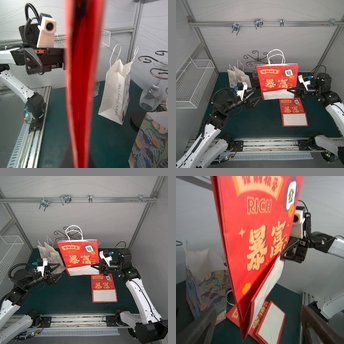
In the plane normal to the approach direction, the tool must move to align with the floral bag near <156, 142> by 19.9 centimetres to the right and 14.4 centimetres down.
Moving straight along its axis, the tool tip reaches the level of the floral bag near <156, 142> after 8.6 centimetres.
